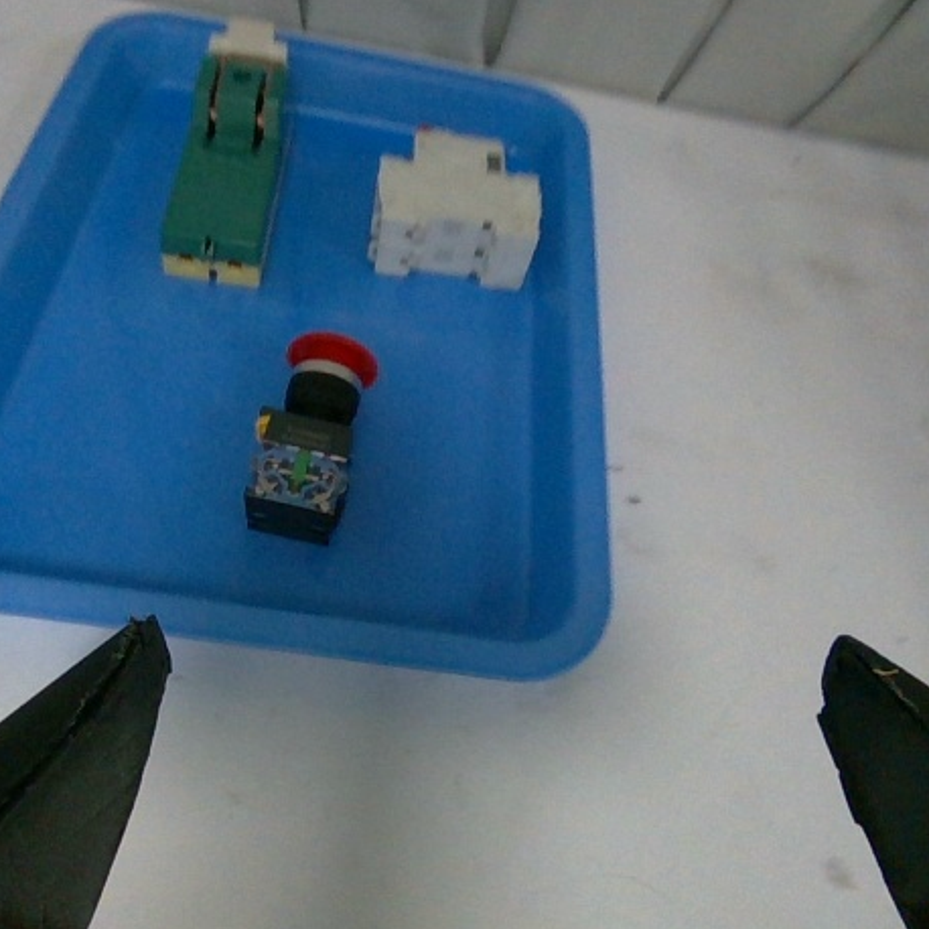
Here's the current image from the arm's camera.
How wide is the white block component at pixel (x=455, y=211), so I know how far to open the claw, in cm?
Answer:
About 7.6 cm.
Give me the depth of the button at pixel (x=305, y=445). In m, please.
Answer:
0.298 m from the camera.
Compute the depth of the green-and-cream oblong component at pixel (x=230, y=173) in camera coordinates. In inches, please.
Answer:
Estimated at 14.6 in.
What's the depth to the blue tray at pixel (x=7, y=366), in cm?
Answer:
32.3 cm.
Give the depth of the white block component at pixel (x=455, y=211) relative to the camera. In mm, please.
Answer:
369 mm, roughly.
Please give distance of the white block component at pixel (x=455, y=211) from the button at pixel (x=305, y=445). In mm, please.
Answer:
Around 141 mm.
